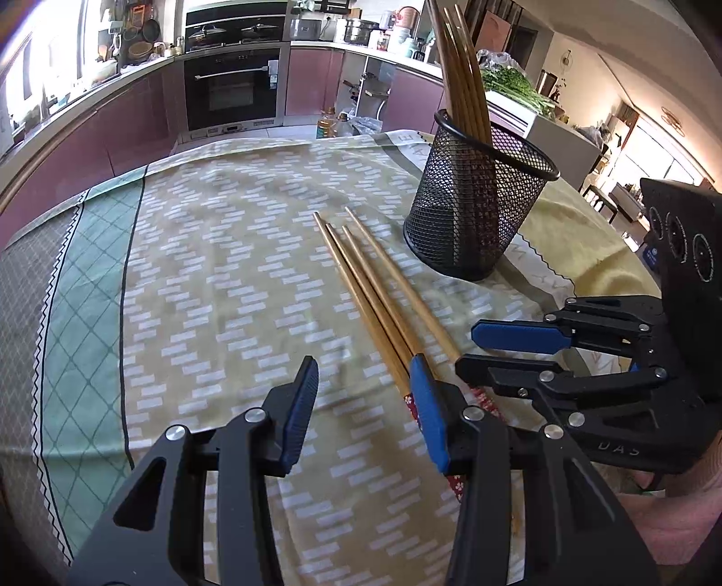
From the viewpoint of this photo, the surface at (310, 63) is 1.594m away.
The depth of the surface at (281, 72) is 1.581m.
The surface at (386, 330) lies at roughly 0.152m from the camera.
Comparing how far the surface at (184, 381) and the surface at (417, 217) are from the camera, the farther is the surface at (417, 217).
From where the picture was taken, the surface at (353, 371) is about 0.137m away.
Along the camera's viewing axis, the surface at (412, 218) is 0.197m out.
